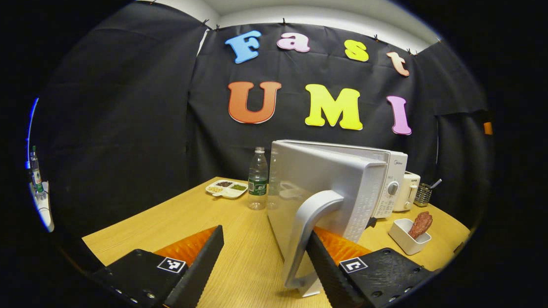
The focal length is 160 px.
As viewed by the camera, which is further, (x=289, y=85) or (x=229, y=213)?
(x=289, y=85)

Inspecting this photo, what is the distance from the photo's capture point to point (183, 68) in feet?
2.206

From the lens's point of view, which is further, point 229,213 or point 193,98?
point 193,98

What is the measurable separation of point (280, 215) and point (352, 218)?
0.630ft

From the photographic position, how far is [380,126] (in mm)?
752

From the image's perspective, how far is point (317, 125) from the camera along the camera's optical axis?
0.821 meters

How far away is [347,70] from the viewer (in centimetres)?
78.5

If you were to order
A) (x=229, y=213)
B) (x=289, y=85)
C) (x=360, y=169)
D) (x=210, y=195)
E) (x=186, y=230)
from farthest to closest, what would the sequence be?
(x=289, y=85) → (x=210, y=195) → (x=229, y=213) → (x=186, y=230) → (x=360, y=169)

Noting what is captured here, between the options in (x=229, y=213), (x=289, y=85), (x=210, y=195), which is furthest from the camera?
(x=289, y=85)

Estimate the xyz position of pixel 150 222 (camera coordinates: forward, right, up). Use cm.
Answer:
(27.1, -31.3, -19.5)

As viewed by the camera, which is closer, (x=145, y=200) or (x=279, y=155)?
(x=279, y=155)

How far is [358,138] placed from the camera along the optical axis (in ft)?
2.582

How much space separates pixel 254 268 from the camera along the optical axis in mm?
203

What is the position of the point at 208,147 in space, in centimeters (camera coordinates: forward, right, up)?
(84.1, -37.2, 4.4)

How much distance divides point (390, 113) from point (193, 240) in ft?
3.516

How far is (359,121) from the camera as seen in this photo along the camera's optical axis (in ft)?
2.585

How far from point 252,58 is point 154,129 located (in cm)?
74.7

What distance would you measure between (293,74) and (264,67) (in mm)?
186

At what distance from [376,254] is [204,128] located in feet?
2.975

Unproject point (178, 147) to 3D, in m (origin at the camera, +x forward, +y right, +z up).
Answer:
(0.740, -0.515, 0.045)

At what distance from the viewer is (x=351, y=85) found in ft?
2.588

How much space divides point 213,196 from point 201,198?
0.046 metres

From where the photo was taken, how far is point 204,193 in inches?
21.07
